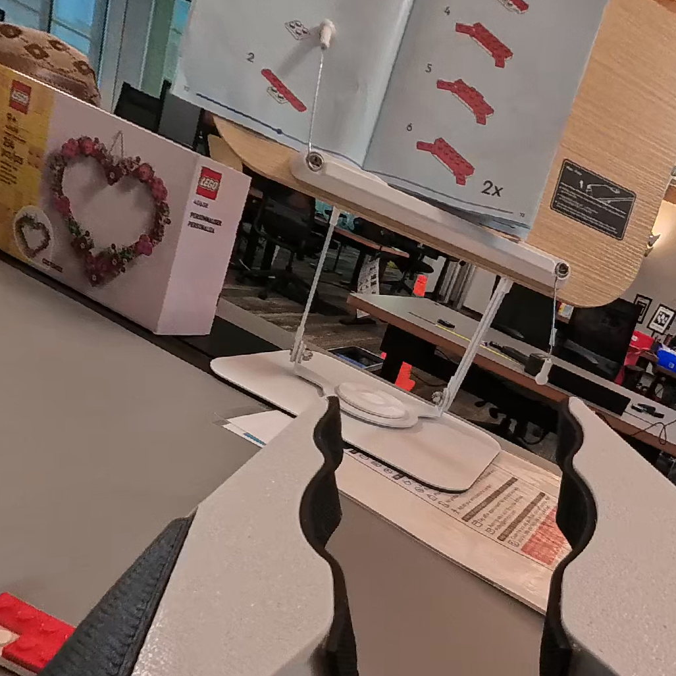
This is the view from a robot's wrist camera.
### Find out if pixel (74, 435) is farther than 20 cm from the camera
Yes

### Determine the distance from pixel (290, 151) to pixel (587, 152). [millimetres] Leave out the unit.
225

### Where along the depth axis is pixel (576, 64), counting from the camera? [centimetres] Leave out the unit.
37.8

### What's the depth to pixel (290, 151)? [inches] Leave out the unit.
16.0

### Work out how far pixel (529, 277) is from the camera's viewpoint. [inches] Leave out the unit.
16.0

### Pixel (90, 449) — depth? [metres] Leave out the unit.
0.289

